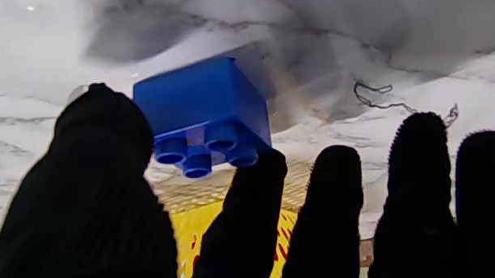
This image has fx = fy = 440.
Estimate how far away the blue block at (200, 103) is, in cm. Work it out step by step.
Real span ~ 3.1 cm
Endpoints: (188, 65), (220, 164)
Span in pixels = sqrt((220 - 188)**2 + (164 - 65)**2) = 104 px
Depth = focal length * real span / span in pixels = 440 * 3.1 / 104 = 13.1 cm
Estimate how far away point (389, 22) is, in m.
0.125
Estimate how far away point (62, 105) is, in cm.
13.7
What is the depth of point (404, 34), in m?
0.131
